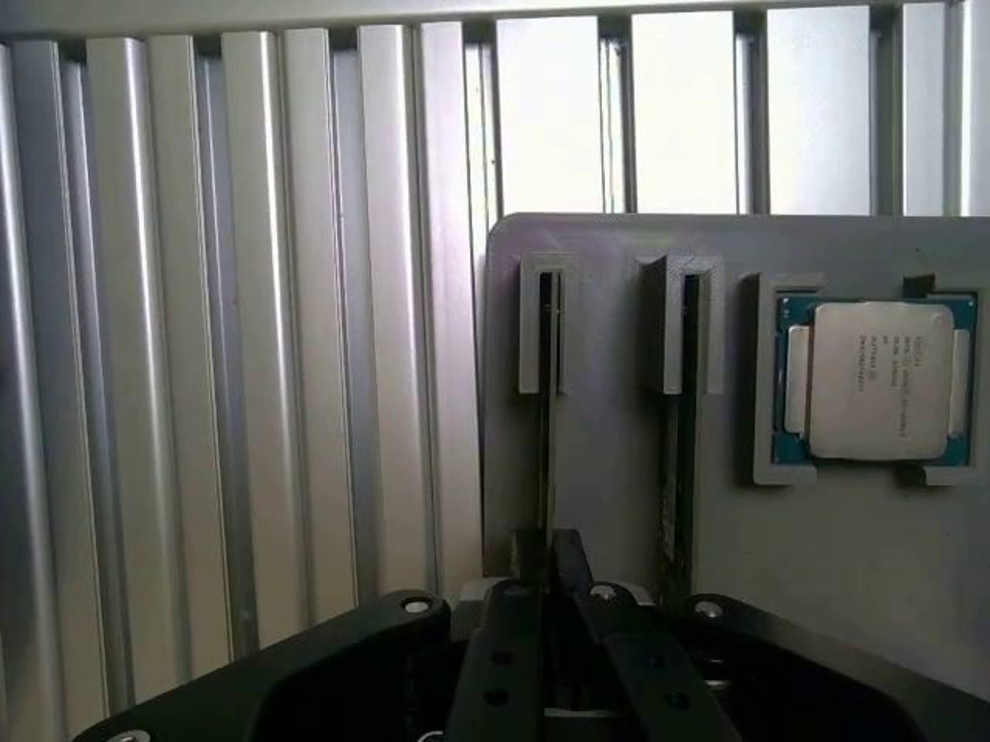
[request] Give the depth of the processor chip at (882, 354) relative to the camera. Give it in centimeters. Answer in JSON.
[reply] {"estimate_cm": 16.0}
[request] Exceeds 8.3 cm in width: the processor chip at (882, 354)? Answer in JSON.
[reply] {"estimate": false}
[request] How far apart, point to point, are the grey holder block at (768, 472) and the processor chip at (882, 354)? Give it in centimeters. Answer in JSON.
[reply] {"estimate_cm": 4.3}
